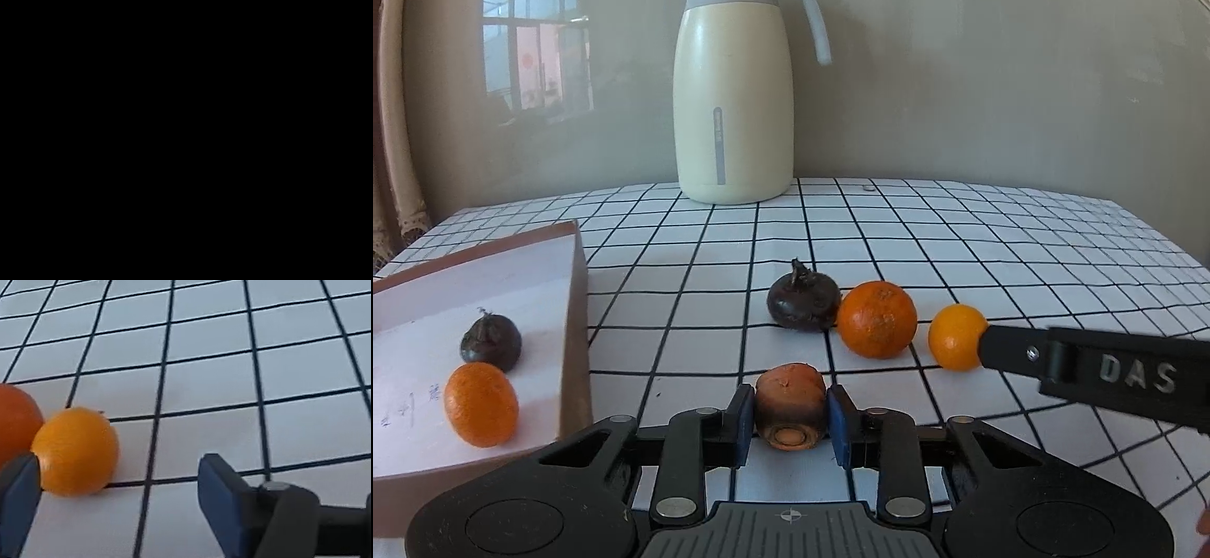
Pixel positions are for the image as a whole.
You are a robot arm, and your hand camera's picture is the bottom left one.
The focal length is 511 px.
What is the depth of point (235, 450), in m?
0.200
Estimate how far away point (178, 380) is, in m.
0.250
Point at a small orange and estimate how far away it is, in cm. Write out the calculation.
Pixel: (77, 450)
Edge pixels: (67, 408), (84, 495)
Apparent span = √((84 - 67)² + (495 - 408)²) = 89 px
Actual span ≈ 3.4 cm
Depth = focal length × actual span / apparent span = 511 × 3.4 / 89 = 19.5 cm
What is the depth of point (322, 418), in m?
0.200
